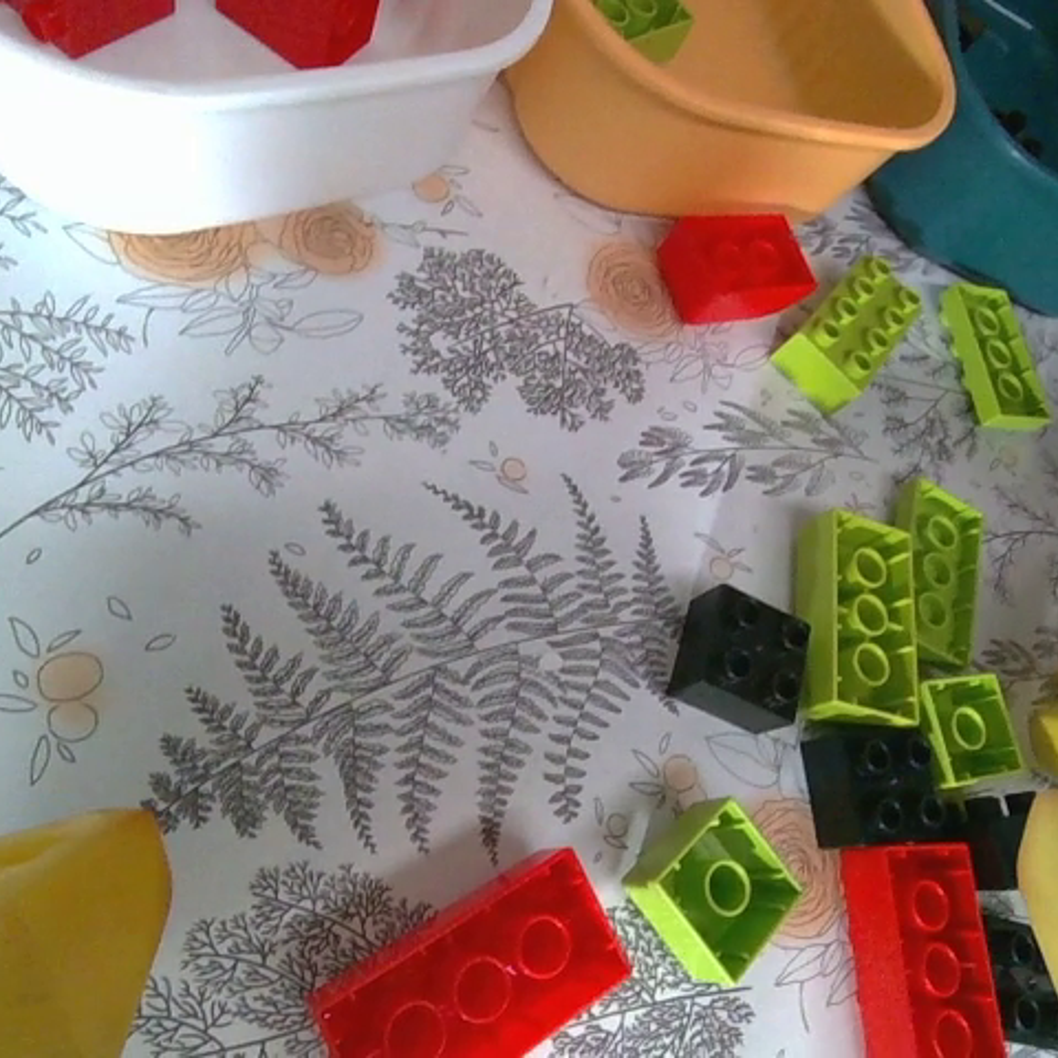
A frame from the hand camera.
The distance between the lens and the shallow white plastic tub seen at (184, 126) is 18.9 centimeters.
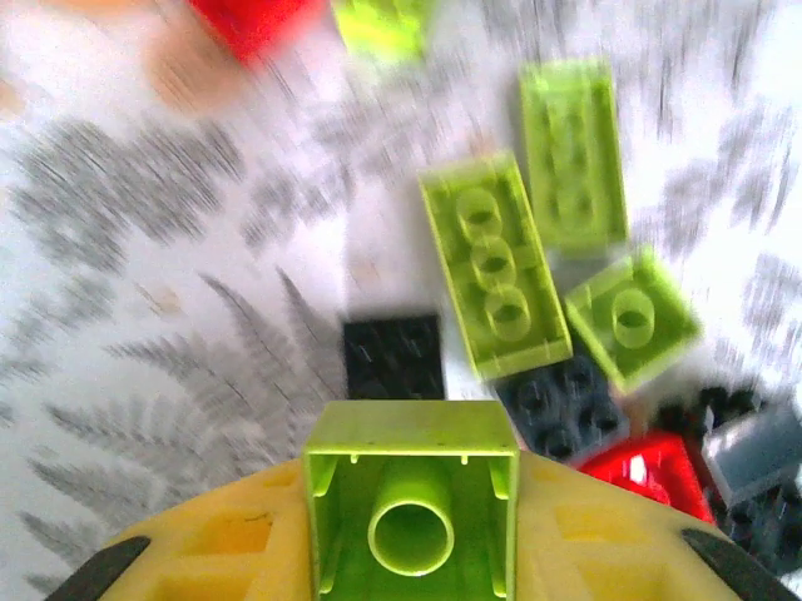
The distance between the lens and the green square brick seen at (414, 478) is 7.9 centimeters.
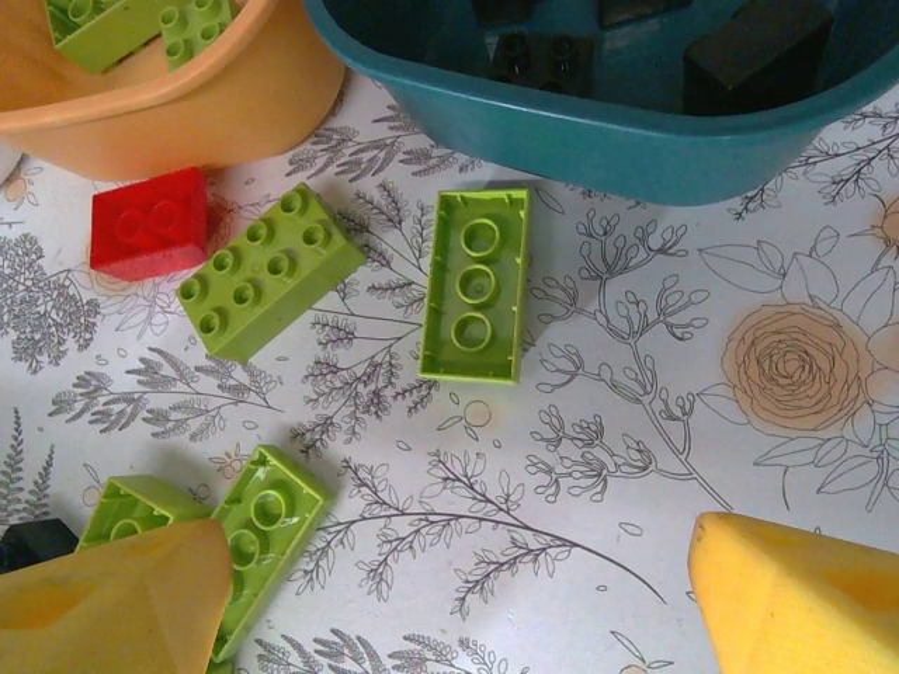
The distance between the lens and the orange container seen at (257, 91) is 17.9 centimeters.
